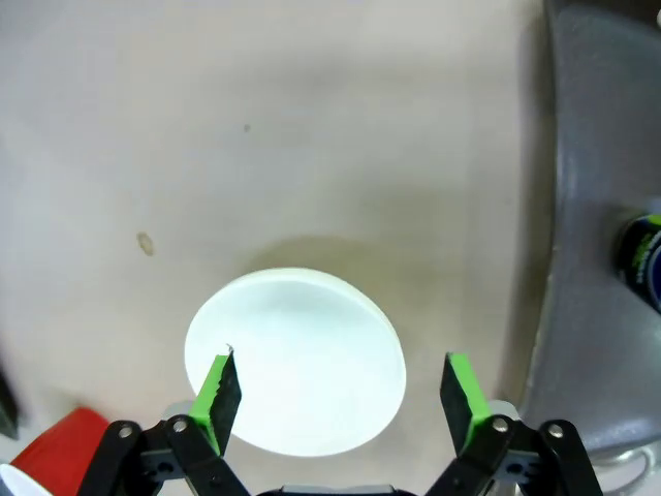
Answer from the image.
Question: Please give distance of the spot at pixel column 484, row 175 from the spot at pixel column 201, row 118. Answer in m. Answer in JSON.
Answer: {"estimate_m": 0.159}

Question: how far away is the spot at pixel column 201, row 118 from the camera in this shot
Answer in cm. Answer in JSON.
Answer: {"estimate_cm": 19.2}

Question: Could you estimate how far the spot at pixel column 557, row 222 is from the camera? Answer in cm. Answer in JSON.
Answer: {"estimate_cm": 18.8}

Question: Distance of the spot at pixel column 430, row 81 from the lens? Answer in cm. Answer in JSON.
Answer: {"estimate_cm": 17.5}

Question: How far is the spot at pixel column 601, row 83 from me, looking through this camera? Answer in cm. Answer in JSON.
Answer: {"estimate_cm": 15.8}

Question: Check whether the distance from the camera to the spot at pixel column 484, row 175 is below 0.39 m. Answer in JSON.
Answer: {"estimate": true}

